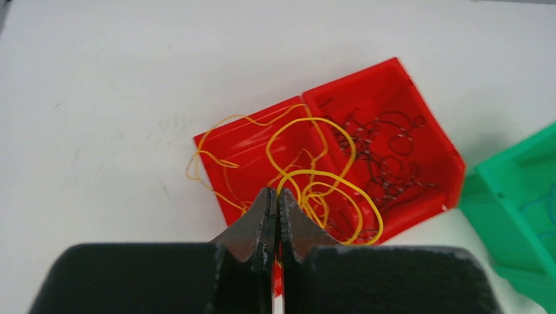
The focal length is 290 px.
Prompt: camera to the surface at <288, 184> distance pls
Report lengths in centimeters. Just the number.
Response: 34.4

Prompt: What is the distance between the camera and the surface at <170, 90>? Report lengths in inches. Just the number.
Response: 15.1

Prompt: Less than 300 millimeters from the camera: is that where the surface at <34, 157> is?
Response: No.

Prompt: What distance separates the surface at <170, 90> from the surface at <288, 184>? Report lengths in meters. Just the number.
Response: 0.205

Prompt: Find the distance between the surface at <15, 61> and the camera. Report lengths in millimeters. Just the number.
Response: 391

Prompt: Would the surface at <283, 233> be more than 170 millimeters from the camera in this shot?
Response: No.

